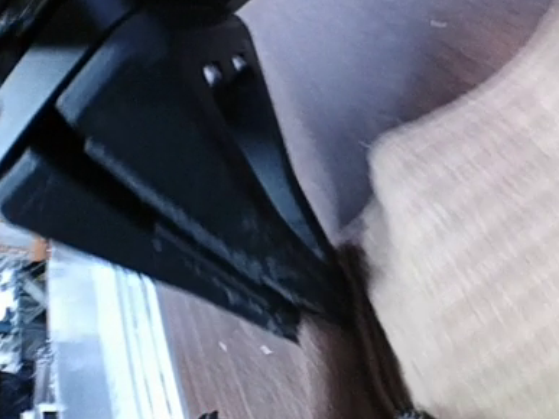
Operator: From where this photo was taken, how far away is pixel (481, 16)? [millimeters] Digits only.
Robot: 95
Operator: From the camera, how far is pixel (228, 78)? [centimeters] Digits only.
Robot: 10.9
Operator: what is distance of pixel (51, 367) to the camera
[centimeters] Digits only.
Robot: 73.1
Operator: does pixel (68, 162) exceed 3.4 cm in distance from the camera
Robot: Yes.
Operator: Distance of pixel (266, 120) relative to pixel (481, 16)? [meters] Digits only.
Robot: 0.057
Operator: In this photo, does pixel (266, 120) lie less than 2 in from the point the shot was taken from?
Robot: No.
